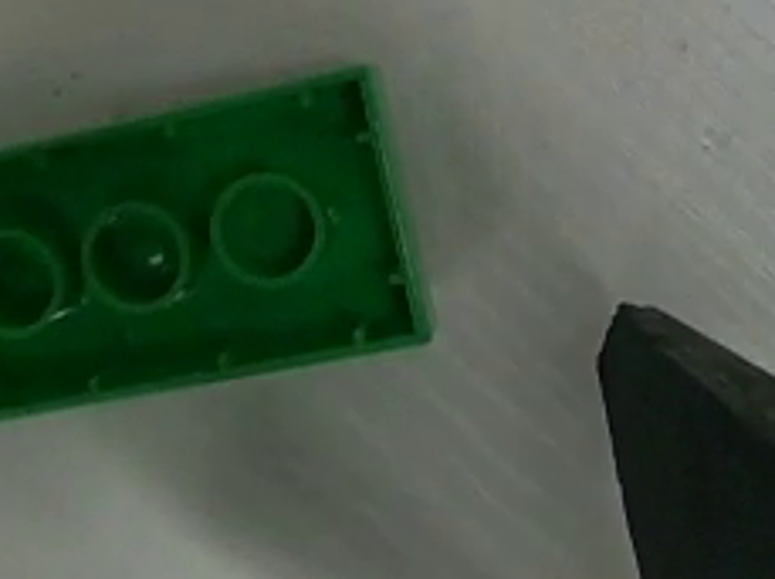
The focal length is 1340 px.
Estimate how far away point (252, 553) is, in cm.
16.8
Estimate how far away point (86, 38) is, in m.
0.165
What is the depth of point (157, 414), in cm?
16.9
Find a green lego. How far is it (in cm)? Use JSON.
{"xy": [201, 245], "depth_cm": 15.2}
